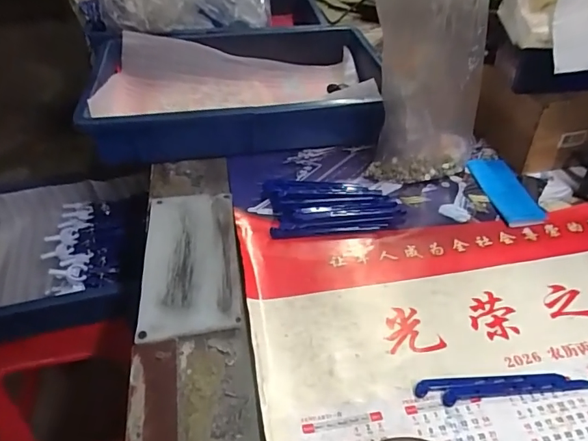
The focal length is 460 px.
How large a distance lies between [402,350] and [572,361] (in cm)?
14.4

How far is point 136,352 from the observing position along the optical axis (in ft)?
1.30

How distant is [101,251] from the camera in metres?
0.69

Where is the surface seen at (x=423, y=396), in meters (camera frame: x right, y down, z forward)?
(0.104, 0.141, 0.368)

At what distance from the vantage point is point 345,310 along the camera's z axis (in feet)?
1.43

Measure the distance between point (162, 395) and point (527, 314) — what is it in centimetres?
33.4

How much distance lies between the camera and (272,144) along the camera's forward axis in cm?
63.5

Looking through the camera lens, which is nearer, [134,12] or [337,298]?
[337,298]

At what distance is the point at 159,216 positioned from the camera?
0.54 metres

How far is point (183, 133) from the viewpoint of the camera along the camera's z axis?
1.944ft

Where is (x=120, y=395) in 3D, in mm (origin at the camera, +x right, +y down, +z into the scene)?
(-385, 389, 1027)

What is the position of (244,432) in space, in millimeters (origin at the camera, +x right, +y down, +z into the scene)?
(-38, 160, 348)

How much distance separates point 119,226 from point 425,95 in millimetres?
493

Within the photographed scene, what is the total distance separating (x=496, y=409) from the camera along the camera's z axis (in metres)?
0.36

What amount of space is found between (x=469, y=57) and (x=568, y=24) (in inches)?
3.89

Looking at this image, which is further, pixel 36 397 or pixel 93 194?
pixel 36 397

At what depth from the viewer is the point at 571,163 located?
0.60 meters

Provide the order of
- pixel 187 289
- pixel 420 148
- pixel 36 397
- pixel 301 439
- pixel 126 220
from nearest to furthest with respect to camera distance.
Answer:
pixel 301 439 → pixel 187 289 → pixel 420 148 → pixel 126 220 → pixel 36 397

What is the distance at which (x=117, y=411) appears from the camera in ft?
3.29

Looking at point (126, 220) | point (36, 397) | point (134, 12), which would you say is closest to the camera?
point (126, 220)

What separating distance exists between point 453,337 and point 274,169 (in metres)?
0.32

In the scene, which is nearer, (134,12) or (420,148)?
(420,148)

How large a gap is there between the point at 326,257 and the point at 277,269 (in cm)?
5.4
